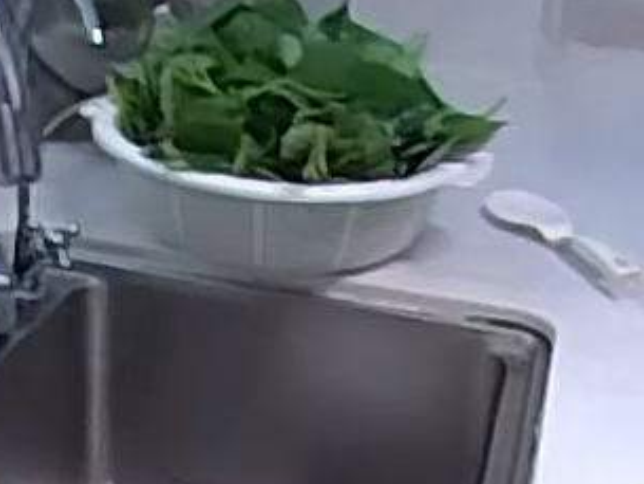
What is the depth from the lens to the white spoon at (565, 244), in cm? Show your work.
Edges: (488, 193), (635, 285)
Actual size across the line of sight ~ 14.1 cm
Size in pixels = sqrt((635 - 488)**2 + (285 - 193)**2) = 173 px
Focal length ~ 1310 px
Distance = focal length * actual size / size in pixels = 1310 * 14.1 / 173 = 106.8 cm
